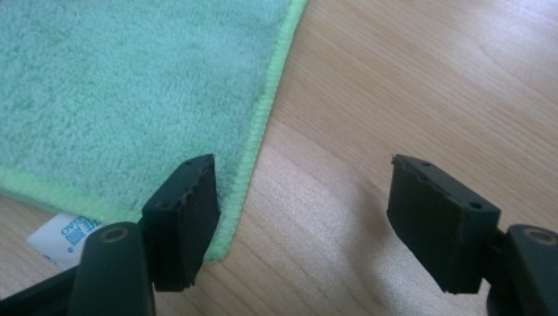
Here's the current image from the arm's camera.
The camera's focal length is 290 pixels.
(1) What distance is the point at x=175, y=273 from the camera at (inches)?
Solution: The camera is 2.6 inches from the point at x=175, y=273.
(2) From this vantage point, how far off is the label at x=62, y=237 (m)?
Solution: I'd estimate 0.102 metres.
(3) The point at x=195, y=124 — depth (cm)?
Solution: I'd estimate 12.2 centimetres.
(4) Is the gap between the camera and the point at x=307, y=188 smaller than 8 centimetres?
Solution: no
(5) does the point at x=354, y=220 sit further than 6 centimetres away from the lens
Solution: yes
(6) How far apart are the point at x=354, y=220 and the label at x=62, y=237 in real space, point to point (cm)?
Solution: Estimated: 10.8 centimetres.
